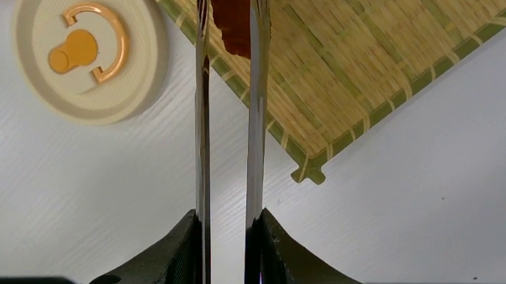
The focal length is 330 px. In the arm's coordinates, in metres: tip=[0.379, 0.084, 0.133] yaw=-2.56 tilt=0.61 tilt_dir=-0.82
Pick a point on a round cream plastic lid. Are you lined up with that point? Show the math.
Round cream plastic lid: at (90, 39)
Going straight down, the gripper lands at: (247, 157)
Offset right in the picture ≈ -0.113 m
Offset up in the picture ≈ 0.086 m
Picture right, in the arm's axes = (cos(yaw), sin(yaw)) = (cos(-2.56), sin(-2.56)) = (-0.836, -0.549)
Picture up, in the arm's axes = (-sin(yaw), cos(yaw)) = (0.549, -0.836)
Move = offset right · picture right + offset up · picture up = -0.113 · (-0.836, -0.549) + 0.086 · (0.549, -0.836) = (0.142, -0.010) m
Target = tip + move = (0.379, 0.084) + (0.142, -0.010) = (0.521, 0.074) m
Distance to move = √(0.142² + (-0.010)²) = 0.142 m
Lined up (within 0.02 m)? 0.142 ≥ 0.02, so no
